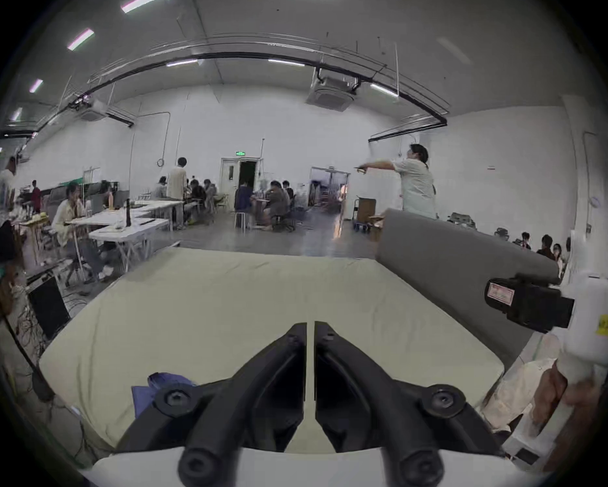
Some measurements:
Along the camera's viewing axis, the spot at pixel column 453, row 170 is 515 centimetres out.
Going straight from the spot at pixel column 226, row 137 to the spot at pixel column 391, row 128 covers 706 centimetres.
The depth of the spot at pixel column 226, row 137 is 605 centimetres.
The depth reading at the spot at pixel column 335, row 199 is 792 centimetres.
